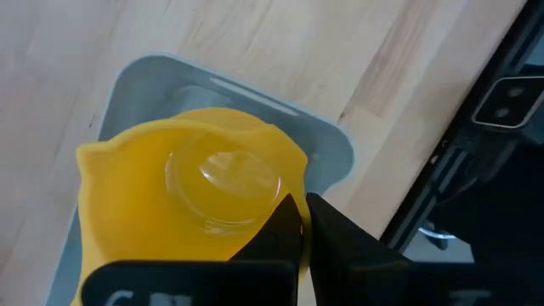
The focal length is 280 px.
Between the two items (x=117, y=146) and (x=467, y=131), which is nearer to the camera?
(x=117, y=146)

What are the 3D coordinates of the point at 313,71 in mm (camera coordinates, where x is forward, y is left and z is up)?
(241, -34, 74)

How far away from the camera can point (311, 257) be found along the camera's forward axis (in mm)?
87

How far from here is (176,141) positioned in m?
0.13

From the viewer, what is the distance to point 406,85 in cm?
25.7

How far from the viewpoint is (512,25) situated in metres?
0.25

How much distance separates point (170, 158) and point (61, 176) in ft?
0.51

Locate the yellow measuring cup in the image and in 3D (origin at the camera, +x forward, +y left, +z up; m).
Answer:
(188, 195), at (0.137, 0.043, -0.020)

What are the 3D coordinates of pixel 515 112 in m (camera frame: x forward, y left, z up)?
(0.210, -0.187, 0.034)

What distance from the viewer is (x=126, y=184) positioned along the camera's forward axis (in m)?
0.12

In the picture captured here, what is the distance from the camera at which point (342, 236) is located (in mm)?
69

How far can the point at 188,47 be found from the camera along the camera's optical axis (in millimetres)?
223

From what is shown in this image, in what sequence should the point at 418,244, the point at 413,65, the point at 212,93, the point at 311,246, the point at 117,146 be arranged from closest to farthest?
the point at 311,246, the point at 117,146, the point at 212,93, the point at 413,65, the point at 418,244

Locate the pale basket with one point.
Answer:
(333, 147)

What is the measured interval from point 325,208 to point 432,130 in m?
0.23

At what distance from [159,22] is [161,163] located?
146 millimetres

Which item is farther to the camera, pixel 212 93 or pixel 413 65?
pixel 413 65

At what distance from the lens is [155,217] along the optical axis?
0.412ft

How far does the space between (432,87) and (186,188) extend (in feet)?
0.80
